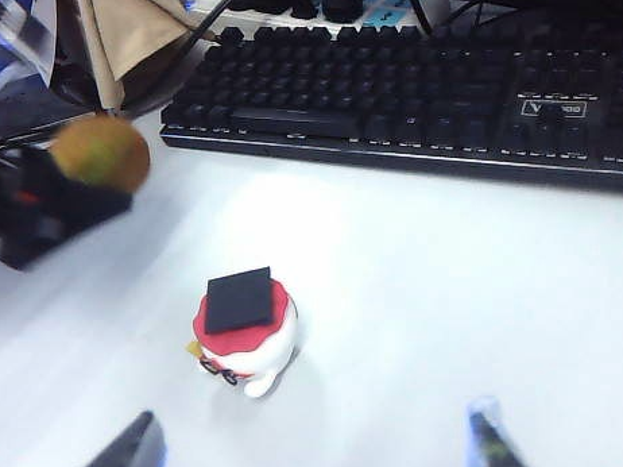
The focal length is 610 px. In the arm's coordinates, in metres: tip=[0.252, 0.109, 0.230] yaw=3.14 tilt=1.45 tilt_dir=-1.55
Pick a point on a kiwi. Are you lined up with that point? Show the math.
Kiwi: pixel (104, 154)
Going straight down, the gripper lands: below the picture
Error right in the picture ≈ -0.169 m
Error up in the picture ≈ 0.231 m
Picture right, in the arm's axes = (cos(yaw), sin(yaw)) = (cos(3.14), sin(3.14)) = (-1.000, 0.002)
Picture up, in the arm's axes = (-sin(yaw), cos(yaw)) = (-0.002, -1.000)
Move = error right × picture right + error up × picture up = -0.169 × (-1.000, 0.002) + 0.231 × (-0.002, -1.000) = (0.169, -0.231) m
Target = tip + move = (0.252, 0.109) + (0.169, -0.231) = (0.421, -0.122) m
Length of the move = √(0.169² + (-0.231)²) = 0.286 m
Lined up (within 0.02 m)? 0.286 ≥ 0.02, so no
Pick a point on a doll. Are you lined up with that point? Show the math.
Doll: pixel (244, 331)
Going straight down, the gripper lands: below the picture
Error right in the picture ≈ -0.089 m
Error up in the picture ≈ 0.145 m
Picture right, in the arm's axes = (cos(yaw), sin(yaw)) = (cos(3.14), sin(3.14)) = (-1.000, 0.002)
Picture up, in the arm's axes = (-sin(yaw), cos(yaw)) = (-0.002, -1.000)
Move = error right × picture right + error up × picture up = -0.089 × (-1.000, 0.002) + 0.145 × (-0.002, -1.000) = (0.089, -0.145) m
Target = tip + move = (0.252, 0.109) + (0.089, -0.145) = (0.341, -0.036) m
Length of the move = √(0.089² + (-0.145)²) = 0.170 m
Lined up (within 0.02 m)? 0.170 ≥ 0.02, so no
